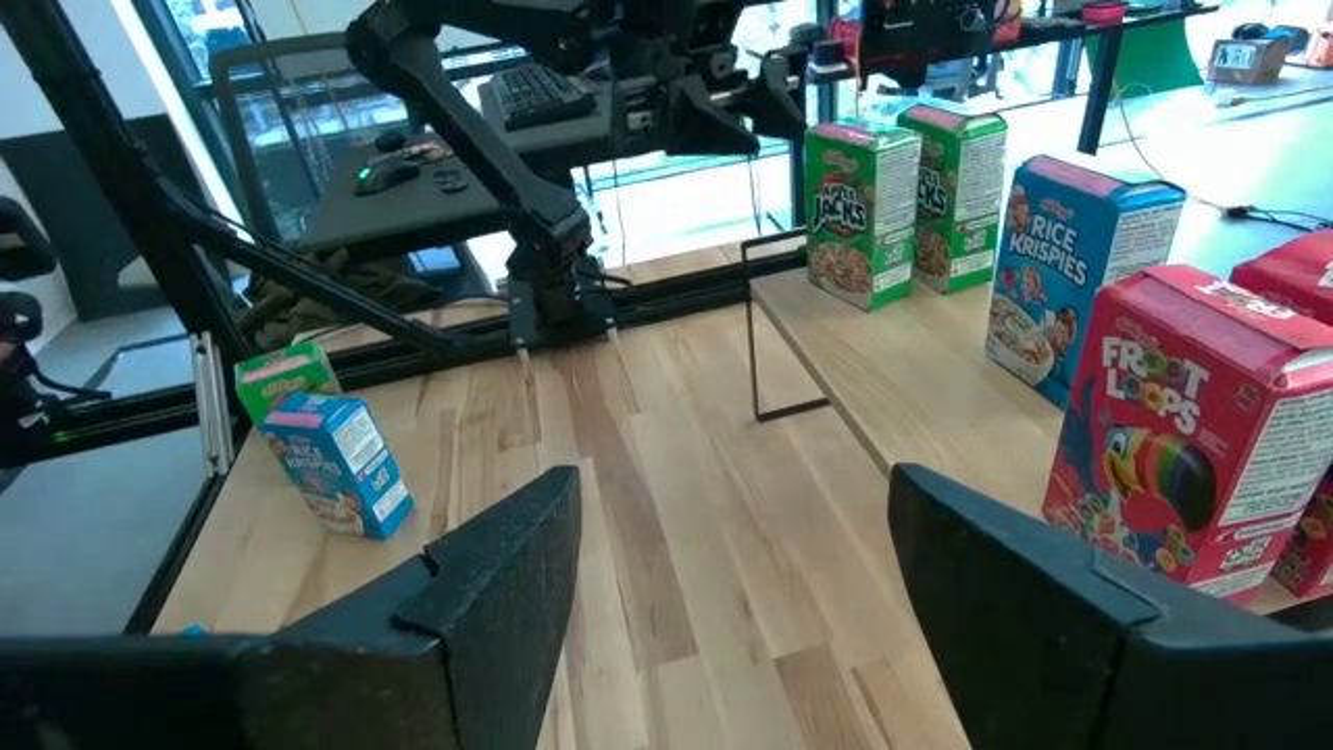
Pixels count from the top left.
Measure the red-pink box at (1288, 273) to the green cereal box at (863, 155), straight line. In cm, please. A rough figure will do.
Best guess: 25 cm.
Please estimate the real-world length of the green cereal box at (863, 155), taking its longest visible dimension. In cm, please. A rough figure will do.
Roughly 13 cm.
